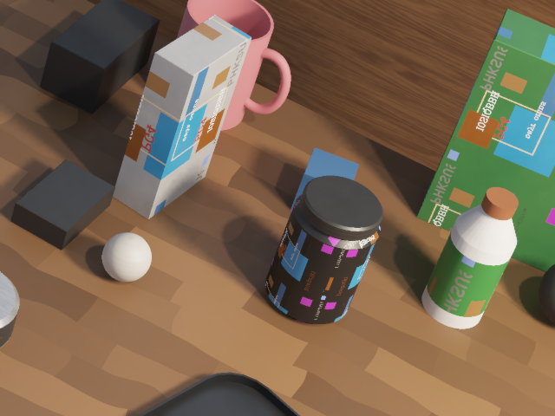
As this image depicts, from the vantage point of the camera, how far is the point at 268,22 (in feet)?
5.801

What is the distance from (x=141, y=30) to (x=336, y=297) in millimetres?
370

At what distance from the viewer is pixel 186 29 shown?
5.706 feet

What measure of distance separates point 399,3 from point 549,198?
19.12 inches

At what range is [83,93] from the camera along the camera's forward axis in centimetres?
174.1

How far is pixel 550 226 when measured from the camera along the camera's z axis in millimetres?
1734

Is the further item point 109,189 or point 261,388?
point 109,189

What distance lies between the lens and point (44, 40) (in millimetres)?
1822

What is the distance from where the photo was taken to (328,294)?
1.578 m

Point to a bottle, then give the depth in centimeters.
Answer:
[473,261], 161.2 centimeters

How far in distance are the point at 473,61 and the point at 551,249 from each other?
43.8cm

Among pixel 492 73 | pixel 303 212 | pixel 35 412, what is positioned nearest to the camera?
pixel 35 412

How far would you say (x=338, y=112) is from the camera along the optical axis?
2.237 m

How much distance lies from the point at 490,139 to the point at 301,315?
261 mm

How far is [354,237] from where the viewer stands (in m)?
1.544

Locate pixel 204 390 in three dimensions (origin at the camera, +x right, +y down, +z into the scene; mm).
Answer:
(-61, 151, 1501)

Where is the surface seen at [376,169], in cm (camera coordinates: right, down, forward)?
(9.9, -3.9, 181.5)

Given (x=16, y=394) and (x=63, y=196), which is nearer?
(x=16, y=394)
